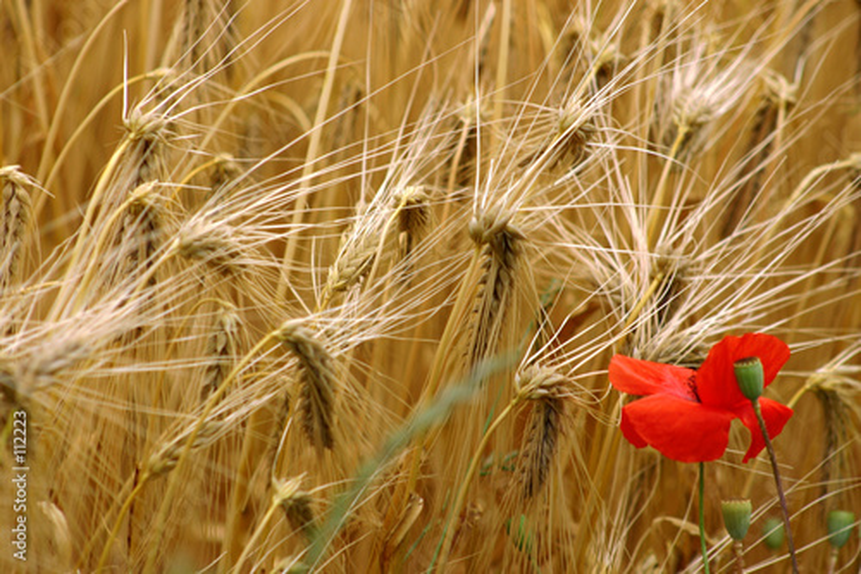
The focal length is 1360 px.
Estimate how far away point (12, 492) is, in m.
0.577
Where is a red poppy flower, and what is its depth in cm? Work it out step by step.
Position in the image: (699, 400)
Endpoints: (622, 416), (787, 359)
Size in the image = sqrt((787 - 622)^2 + (416 - 359)^2) = 175 px
Actual size ≈ 7.2 cm
Distance = focal length * actual size / size in the image = 1360 * 7.2 / 175 = 56.0 cm
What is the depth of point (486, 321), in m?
0.614
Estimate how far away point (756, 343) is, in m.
0.570
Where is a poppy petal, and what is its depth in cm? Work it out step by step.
Position in the image: (679, 428)
Endpoints: (622, 412), (729, 438)
Size in the image = sqrt((729 - 622)^2 + (438 - 412)^2) = 110 px
Actual size ≈ 4.5 cm
Distance = focal length * actual size / size in the image = 1360 * 4.5 / 110 = 55.6 cm
